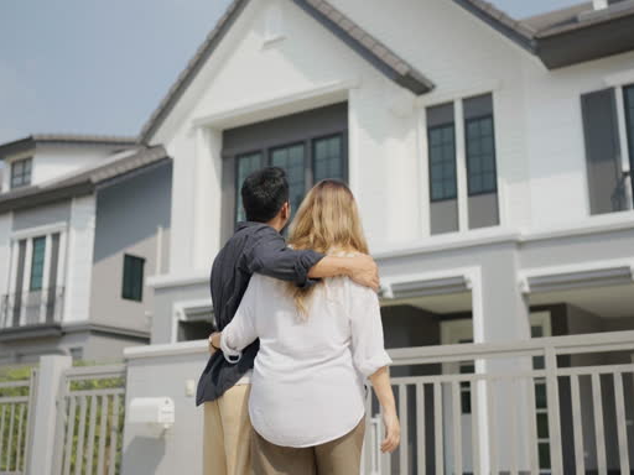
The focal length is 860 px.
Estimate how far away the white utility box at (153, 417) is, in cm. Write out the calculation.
Edges: (125, 417), (174, 417)
Physical size ≈ 38.8 cm
Apparent size = 174 - 125 = 49 px
Distance = focal length * physical size / apparent size = 860 * 38.8 / 49 = 681.0 cm
